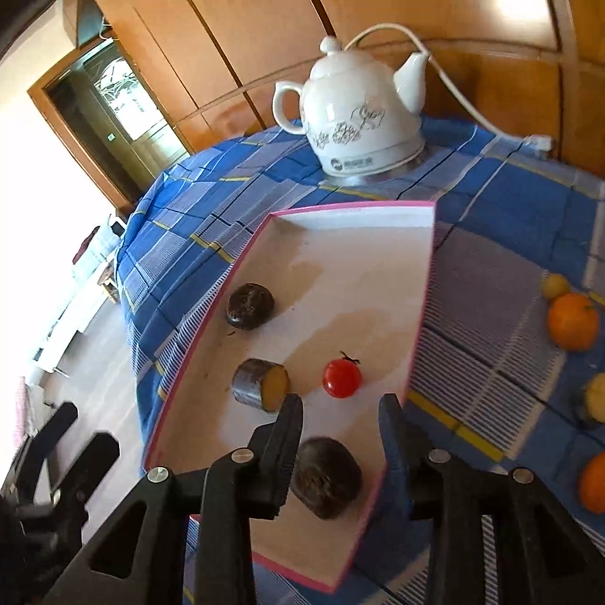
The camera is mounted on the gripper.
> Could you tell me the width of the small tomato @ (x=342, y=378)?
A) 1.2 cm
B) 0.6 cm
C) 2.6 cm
C
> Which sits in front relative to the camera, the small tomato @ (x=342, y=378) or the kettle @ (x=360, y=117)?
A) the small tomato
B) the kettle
A
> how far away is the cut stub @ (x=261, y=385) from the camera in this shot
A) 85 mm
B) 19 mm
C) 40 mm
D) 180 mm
D
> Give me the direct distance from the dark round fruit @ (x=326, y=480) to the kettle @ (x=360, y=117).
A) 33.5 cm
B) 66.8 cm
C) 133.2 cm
A
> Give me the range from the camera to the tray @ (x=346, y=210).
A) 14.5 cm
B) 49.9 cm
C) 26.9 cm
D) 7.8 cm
C
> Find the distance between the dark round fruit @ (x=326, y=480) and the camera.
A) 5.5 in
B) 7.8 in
A
